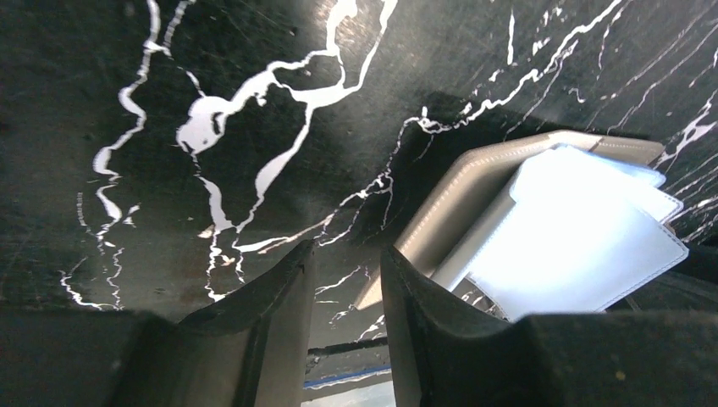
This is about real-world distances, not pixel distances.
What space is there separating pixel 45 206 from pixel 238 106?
0.065 metres

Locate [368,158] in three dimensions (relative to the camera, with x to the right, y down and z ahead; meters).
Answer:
(0.006, -0.018, 0.136)

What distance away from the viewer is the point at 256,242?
0.153m

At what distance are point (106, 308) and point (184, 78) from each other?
4.60 inches

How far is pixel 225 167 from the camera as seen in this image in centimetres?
11.7

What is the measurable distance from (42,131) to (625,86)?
8.04 inches

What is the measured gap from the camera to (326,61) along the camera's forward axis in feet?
0.328

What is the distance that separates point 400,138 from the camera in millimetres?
133

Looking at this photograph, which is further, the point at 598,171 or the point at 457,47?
the point at 598,171

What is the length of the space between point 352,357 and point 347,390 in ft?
0.379

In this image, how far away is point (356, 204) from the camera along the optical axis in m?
0.155

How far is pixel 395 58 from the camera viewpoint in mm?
106

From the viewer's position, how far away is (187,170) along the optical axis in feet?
0.370

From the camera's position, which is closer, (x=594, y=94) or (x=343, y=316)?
(x=594, y=94)

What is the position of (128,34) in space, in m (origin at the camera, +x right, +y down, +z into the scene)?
(-0.049, -0.038, 0.080)

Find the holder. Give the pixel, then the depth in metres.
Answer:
(474, 191), 0.150 metres

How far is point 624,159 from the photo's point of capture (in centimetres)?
19.4

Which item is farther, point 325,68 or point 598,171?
point 598,171
